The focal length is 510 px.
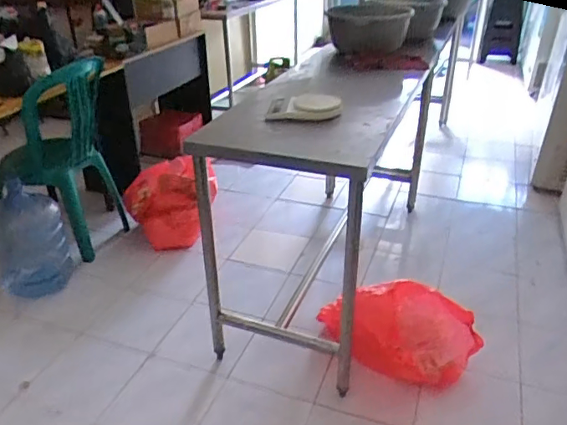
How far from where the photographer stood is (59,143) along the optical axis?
216.5cm

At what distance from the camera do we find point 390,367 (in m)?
1.616

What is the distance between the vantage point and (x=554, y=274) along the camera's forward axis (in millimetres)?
2179

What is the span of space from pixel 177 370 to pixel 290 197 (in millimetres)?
1358

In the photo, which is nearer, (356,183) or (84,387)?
(356,183)

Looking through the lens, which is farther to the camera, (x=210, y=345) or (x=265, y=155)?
(x=210, y=345)

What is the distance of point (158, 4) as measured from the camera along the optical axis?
2569mm

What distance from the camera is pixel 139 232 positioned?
2.396m

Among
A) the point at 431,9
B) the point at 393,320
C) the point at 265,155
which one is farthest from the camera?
the point at 431,9

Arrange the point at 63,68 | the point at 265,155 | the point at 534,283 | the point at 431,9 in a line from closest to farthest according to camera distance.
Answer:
1. the point at 265,155
2. the point at 63,68
3. the point at 534,283
4. the point at 431,9

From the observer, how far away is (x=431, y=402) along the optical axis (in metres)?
1.595

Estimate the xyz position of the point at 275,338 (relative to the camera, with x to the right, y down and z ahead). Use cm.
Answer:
(-2.5, 39.4, 158.9)

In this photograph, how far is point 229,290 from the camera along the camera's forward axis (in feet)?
7.047

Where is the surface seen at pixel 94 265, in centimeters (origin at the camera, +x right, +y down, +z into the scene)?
(-79.6, 22.4, 214.1)

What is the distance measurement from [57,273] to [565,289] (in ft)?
6.783

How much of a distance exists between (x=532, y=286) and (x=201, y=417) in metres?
1.497

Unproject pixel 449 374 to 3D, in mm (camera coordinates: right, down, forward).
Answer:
(544, 531, 1662)

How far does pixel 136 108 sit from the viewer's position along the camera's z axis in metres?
2.602

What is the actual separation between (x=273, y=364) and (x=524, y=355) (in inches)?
37.09

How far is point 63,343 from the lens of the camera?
70.48 inches

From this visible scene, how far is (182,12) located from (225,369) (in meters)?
1.852

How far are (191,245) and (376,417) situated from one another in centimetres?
117.3

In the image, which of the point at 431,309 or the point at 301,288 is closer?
the point at 431,309
